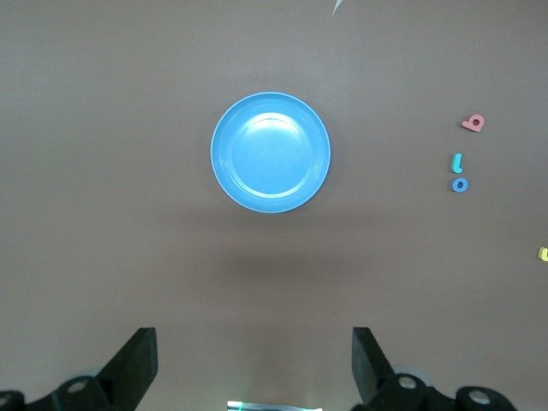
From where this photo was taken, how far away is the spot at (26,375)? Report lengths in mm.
Around 677 millimetres
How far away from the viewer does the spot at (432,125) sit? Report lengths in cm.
Around 55 centimetres
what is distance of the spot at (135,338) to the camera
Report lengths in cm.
Around 14 centimetres
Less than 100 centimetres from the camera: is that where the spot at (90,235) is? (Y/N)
Y
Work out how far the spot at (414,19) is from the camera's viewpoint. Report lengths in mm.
Around 516 millimetres
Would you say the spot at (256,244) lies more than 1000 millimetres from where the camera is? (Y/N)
N
